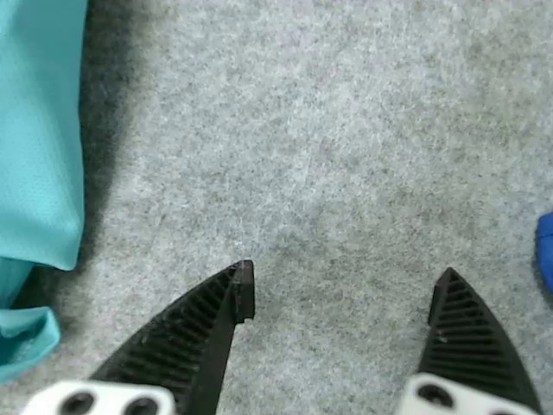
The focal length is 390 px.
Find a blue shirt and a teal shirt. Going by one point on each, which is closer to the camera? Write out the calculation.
Blue shirt: at (545, 251), depth: about 13.8 cm
Teal shirt: at (38, 130), depth: about 11.3 cm
Depths: 11.3 < 13.8
Answer: teal shirt
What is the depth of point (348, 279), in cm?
14.4
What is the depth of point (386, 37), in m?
0.142
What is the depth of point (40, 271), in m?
0.140
